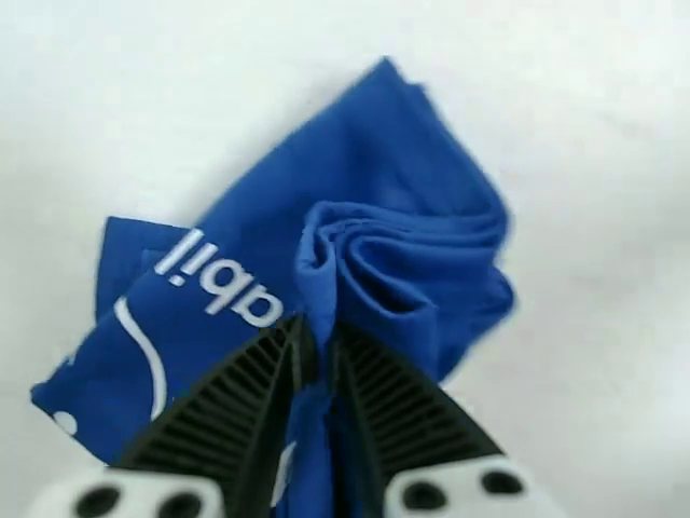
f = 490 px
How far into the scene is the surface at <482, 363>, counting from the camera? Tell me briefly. Roughly 185 mm.
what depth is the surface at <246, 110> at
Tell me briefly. 162 mm from the camera.
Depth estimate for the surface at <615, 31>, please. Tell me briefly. 147 mm from the camera.
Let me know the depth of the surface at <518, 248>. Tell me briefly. The depth is 171 mm.
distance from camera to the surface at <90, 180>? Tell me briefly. It's 172 mm away.
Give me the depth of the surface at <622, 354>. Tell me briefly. Looks like 181 mm.
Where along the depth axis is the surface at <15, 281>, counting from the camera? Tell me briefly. Somewhere near 185 mm.
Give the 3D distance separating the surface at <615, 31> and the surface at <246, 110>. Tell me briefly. It's about 117 mm.
